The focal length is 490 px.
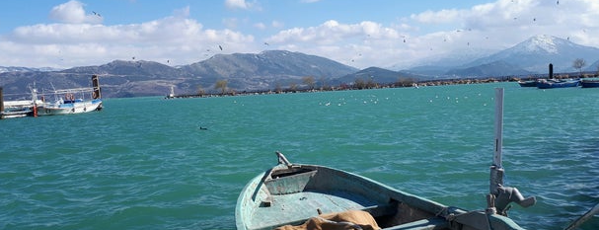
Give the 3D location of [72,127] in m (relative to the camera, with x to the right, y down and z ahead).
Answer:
(-29.93, 1.69, 65.82)

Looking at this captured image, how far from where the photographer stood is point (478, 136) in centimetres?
3278

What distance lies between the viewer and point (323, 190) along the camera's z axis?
13.7 metres

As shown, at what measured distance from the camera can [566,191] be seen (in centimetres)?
1638

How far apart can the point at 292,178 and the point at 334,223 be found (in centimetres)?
502

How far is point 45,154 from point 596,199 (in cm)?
3586

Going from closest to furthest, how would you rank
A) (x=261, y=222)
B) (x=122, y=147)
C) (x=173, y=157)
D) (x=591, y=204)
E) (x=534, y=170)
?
1. (x=261, y=222)
2. (x=591, y=204)
3. (x=534, y=170)
4. (x=173, y=157)
5. (x=122, y=147)

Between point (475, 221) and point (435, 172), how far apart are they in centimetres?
1380

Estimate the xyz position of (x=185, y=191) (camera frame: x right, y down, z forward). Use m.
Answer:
(-4.67, 3.14, 20.27)

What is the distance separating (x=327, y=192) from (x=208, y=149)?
73.7 feet

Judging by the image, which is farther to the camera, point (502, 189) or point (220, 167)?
point (220, 167)

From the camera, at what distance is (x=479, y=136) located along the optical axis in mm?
32746

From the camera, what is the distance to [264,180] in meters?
13.6

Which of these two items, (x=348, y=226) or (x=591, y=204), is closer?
(x=348, y=226)

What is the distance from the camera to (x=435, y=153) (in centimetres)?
2669

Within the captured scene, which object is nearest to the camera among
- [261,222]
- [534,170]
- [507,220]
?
[507,220]

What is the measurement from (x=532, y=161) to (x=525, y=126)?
16386 mm

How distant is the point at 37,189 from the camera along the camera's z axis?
23.4 metres

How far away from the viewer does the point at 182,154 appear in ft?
107

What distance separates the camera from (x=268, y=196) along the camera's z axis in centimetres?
1278

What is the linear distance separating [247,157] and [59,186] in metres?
10.3

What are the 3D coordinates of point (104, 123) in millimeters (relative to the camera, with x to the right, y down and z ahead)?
(-28862, 1311, 73605)

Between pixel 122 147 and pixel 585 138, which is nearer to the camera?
pixel 585 138
